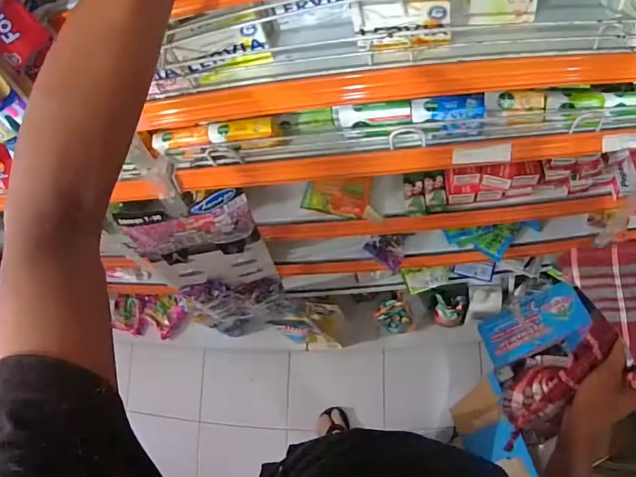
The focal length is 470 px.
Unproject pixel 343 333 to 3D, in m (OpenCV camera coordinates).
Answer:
(0.071, 0.277, 1.338)

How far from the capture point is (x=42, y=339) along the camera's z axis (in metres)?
0.213

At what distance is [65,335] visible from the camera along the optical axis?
220 millimetres

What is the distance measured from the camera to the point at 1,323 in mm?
215

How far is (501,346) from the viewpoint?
3.414 feet

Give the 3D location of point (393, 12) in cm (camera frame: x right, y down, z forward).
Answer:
(7.0, -20.8, 39.4)

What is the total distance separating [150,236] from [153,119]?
10.37 inches

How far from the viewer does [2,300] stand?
220 millimetres

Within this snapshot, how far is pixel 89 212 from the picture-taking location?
0.812 ft

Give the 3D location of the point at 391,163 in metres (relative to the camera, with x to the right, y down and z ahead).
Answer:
(0.094, -0.095, 0.590)

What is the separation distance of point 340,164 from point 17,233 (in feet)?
1.445

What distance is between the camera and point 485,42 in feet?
1.307

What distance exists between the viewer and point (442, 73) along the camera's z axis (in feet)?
1.442

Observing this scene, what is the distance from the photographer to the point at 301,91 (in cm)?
47.9
